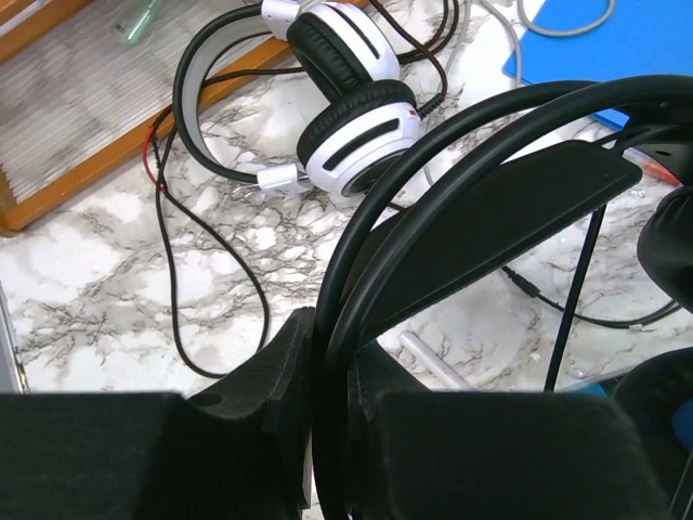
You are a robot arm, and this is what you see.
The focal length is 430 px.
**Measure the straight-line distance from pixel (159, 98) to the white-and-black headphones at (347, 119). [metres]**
0.242

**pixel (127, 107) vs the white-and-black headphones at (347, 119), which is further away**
pixel (127, 107)

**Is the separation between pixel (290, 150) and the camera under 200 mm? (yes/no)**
no

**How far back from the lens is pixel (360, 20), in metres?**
0.305

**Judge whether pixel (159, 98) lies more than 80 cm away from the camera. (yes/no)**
no

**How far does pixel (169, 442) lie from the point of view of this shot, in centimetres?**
3.2

